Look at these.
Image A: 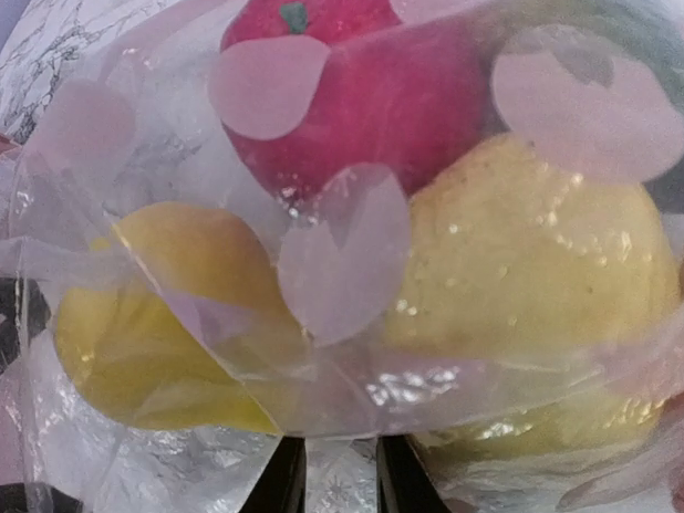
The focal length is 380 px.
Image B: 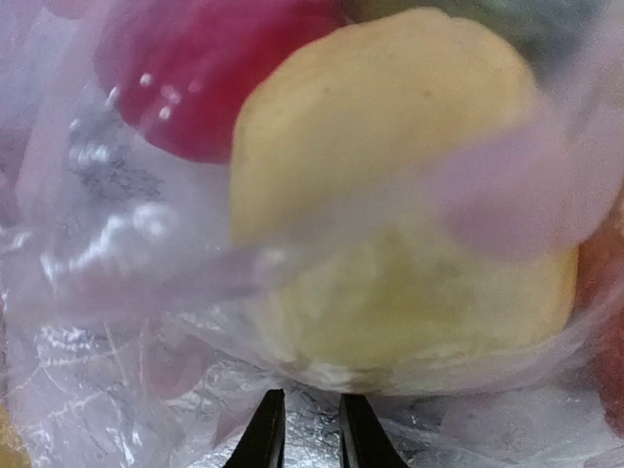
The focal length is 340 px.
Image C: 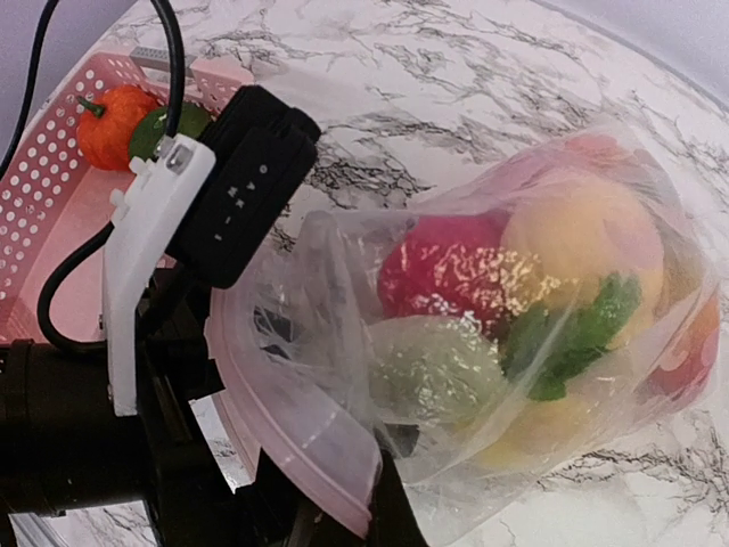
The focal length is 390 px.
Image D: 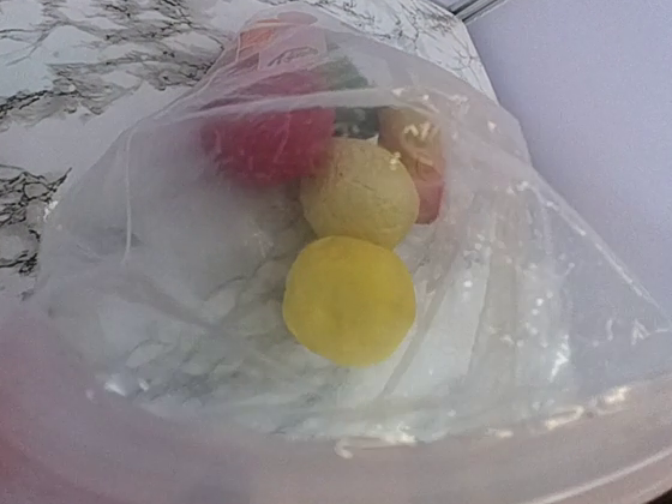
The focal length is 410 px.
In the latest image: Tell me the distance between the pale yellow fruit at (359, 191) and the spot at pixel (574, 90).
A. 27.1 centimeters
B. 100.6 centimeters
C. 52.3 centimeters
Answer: C
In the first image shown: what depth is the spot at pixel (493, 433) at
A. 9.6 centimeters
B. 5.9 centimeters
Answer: A
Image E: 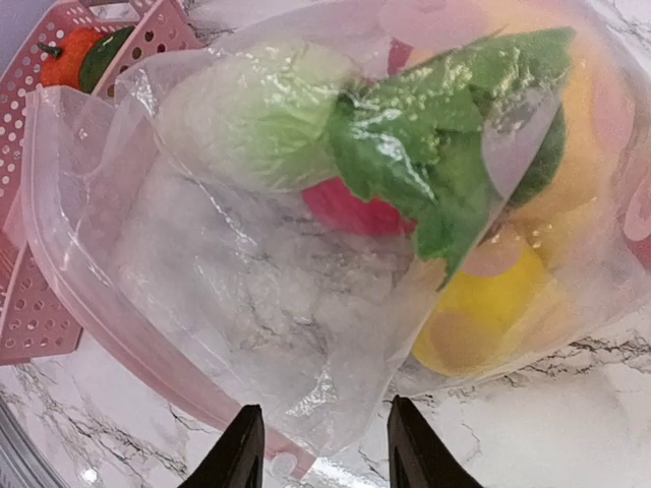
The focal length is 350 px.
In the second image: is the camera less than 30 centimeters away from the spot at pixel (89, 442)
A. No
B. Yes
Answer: B
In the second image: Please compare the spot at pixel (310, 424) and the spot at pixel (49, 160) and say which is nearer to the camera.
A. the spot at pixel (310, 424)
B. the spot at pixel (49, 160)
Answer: A
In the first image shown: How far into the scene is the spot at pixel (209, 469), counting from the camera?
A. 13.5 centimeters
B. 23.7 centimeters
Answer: A
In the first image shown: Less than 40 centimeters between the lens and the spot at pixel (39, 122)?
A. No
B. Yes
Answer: B
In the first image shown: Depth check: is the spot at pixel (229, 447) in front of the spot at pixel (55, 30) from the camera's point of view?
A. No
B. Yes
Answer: B
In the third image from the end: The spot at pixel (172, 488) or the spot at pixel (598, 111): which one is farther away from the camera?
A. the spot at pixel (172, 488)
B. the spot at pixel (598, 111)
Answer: B
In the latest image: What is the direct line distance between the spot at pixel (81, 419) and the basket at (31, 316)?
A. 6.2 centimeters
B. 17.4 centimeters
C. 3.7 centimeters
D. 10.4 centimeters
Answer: D
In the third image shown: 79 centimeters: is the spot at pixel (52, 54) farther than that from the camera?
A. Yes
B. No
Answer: B
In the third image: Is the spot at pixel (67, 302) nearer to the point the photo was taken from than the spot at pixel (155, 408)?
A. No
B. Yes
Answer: A
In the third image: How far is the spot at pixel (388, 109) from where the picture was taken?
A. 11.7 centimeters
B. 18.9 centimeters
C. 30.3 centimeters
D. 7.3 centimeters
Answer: C
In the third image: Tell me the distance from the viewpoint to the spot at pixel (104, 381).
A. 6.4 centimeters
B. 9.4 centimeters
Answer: B
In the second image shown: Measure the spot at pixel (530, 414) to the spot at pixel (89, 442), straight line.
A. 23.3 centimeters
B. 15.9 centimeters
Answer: A
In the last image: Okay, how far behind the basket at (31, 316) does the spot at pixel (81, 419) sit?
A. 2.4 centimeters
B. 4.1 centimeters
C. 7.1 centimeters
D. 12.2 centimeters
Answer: B
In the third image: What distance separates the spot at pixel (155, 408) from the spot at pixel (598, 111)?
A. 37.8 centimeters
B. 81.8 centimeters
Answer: A
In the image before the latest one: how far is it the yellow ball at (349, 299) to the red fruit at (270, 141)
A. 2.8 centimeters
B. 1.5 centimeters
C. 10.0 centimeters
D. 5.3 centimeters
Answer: C
